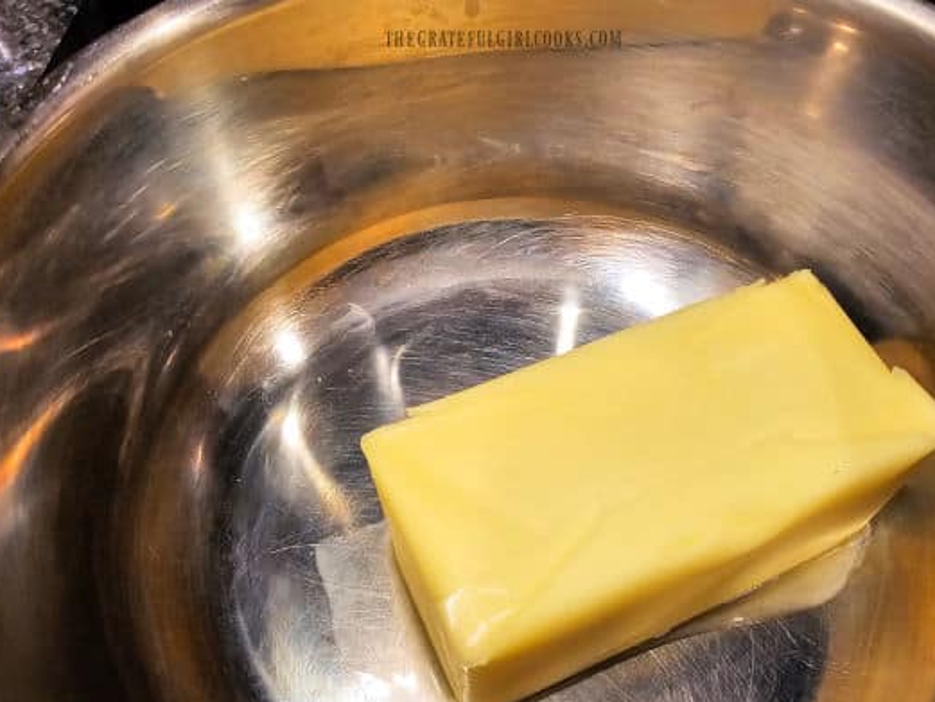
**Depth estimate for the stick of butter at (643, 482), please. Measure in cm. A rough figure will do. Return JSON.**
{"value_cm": 25}

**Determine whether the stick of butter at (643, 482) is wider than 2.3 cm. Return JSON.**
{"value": true}

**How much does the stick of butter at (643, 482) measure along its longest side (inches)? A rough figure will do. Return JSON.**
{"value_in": 3}

